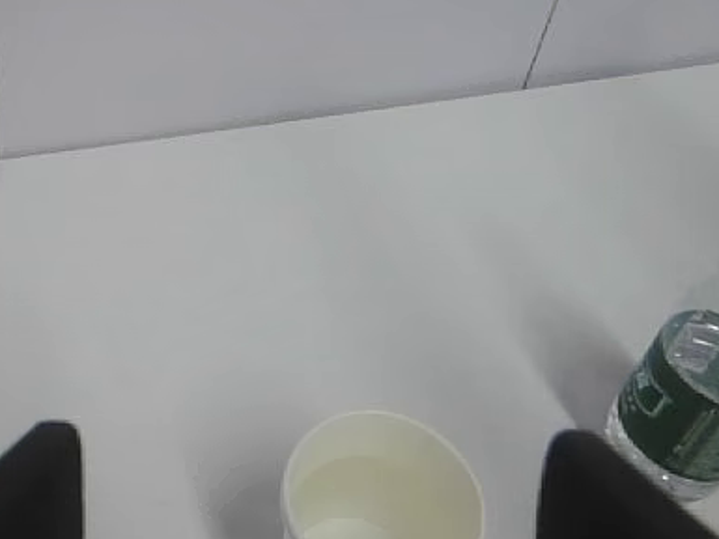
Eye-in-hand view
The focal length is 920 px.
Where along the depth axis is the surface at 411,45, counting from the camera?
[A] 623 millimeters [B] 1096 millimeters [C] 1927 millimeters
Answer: [A]
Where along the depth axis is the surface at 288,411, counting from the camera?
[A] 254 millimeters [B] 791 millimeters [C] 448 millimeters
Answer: [C]
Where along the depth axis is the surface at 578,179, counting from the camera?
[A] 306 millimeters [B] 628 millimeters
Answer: [B]
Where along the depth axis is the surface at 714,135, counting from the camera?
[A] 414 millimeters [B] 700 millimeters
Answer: [B]
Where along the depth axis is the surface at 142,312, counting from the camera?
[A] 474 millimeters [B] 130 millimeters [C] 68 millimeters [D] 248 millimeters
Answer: [A]
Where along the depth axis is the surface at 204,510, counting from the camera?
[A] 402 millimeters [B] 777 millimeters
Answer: [A]
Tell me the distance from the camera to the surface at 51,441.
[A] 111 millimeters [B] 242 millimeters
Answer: [A]
